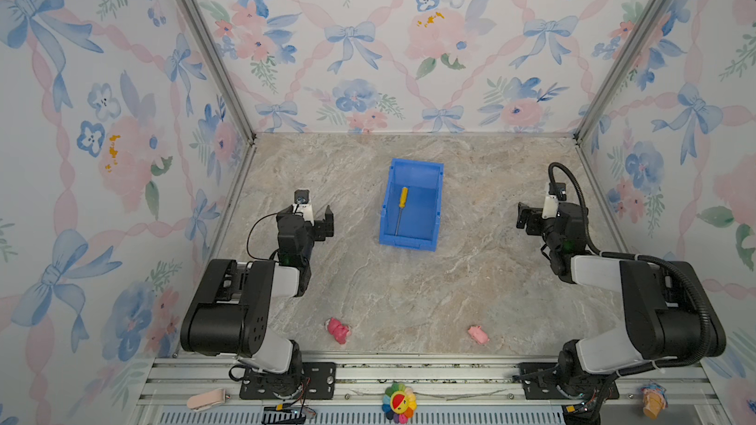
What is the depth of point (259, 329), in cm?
47.7
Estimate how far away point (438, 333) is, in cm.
82.3
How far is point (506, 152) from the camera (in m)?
1.180
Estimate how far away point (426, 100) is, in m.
1.157
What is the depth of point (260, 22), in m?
0.948
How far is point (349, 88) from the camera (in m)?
1.115
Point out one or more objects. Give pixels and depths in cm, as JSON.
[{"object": "magenta pink toy", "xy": [341, 332], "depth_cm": 79.1}]
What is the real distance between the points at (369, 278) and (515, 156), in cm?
62.7
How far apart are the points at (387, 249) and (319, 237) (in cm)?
19.7
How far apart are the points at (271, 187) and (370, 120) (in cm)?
39.7
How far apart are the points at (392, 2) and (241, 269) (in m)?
0.742
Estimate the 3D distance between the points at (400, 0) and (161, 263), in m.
0.865
